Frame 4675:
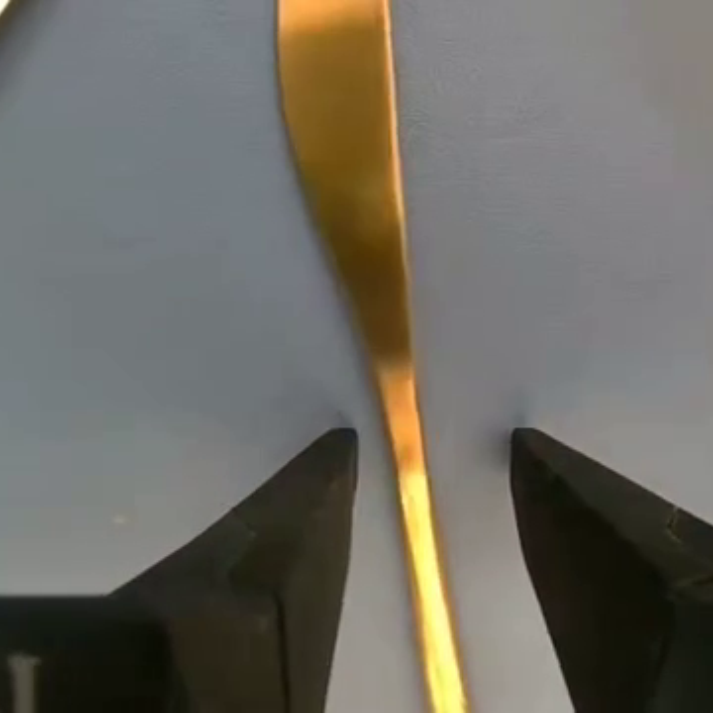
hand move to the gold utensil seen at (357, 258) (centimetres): left 1.5 / up 3.3 / forward 0.7
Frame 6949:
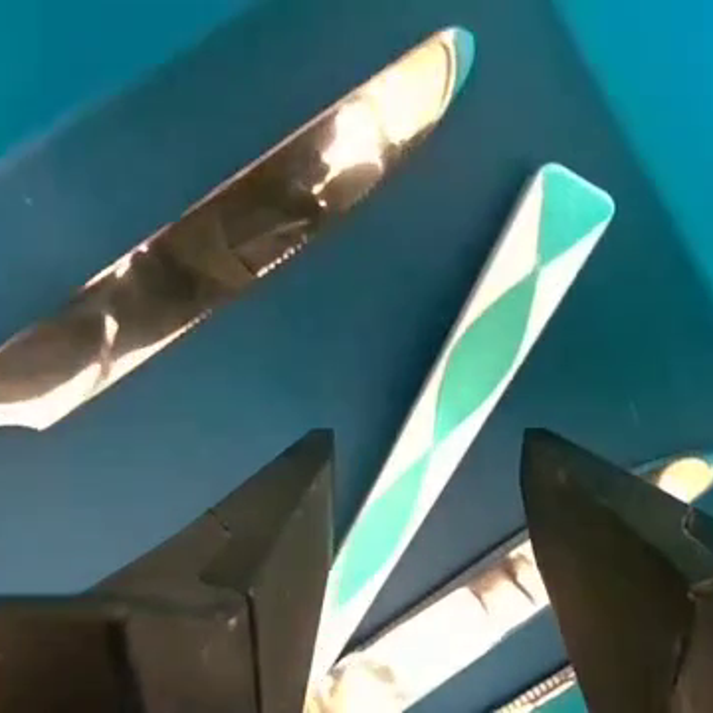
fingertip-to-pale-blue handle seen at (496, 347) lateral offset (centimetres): right 1.1
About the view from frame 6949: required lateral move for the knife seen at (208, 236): left
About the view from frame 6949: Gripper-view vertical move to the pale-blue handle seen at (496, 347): up
